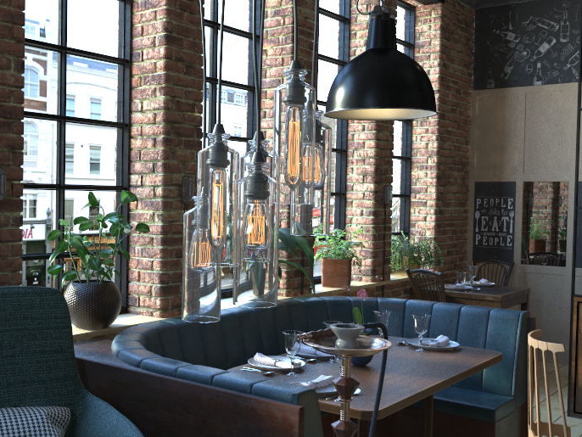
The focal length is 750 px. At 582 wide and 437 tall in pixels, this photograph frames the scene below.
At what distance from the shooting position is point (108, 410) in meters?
2.68

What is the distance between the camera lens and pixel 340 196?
603 centimetres

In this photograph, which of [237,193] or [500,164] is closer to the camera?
[237,193]

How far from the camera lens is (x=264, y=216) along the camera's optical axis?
4.19 ft

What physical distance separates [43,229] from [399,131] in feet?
13.5

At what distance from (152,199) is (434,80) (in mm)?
3808

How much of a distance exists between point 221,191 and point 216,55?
11.1ft

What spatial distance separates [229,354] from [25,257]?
48.4 inches

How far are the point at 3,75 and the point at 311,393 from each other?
1.77m

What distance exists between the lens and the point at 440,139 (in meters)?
6.95

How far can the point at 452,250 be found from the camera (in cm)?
729

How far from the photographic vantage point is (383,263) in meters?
6.06

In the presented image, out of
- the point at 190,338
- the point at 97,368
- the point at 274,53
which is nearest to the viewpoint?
the point at 97,368

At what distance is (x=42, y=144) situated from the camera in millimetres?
3506

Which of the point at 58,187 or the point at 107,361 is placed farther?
the point at 58,187

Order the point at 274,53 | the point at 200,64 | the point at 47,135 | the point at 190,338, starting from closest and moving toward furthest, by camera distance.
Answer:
the point at 47,135 < the point at 190,338 < the point at 200,64 < the point at 274,53

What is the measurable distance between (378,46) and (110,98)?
139 cm

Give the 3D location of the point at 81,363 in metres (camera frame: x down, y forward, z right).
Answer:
(0.59, 2.97, -0.85)

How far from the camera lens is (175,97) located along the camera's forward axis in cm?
389

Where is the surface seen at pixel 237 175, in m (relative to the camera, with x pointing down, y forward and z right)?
(-0.08, 1.40, -0.10)

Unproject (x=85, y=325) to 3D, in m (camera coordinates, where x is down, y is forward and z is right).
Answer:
(0.51, 3.43, -0.96)

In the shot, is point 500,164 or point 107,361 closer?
point 107,361

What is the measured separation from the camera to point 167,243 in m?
3.87
